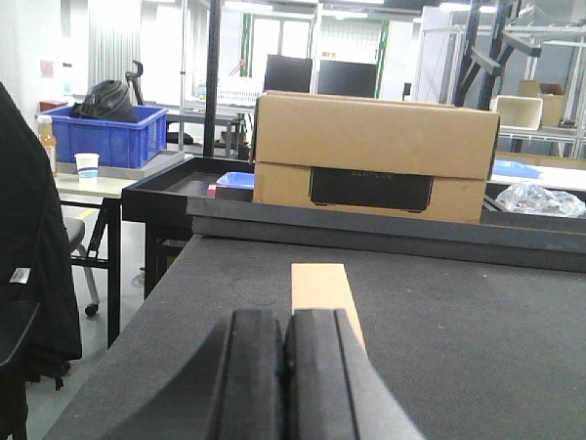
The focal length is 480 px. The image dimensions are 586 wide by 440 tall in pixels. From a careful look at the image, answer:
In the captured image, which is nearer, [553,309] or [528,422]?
[528,422]

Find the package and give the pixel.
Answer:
(319, 288)

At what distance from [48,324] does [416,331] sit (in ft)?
2.541

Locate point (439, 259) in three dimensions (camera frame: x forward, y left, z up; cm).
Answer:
(95.4, -28.3, -7.7)

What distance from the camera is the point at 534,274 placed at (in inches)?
36.54

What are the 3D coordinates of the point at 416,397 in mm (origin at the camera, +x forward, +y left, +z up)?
(528, -131, -188)

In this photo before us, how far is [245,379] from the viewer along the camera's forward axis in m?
0.082

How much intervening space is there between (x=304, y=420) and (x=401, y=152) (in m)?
0.921

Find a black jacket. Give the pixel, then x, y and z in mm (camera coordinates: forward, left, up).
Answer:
(12, 235), at (947, 557, -30)

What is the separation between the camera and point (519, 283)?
88.4cm

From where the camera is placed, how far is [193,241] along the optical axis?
0.932 metres

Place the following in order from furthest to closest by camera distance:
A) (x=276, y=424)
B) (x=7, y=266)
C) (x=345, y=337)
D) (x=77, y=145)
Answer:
1. (x=77, y=145)
2. (x=7, y=266)
3. (x=345, y=337)
4. (x=276, y=424)

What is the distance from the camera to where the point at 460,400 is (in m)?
0.528

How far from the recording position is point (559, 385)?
1.881ft

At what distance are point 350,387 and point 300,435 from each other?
13 mm

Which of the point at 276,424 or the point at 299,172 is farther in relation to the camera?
the point at 299,172

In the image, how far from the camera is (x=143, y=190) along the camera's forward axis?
3.836 ft

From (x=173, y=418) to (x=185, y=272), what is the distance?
740 mm

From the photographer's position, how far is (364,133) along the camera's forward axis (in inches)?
37.27
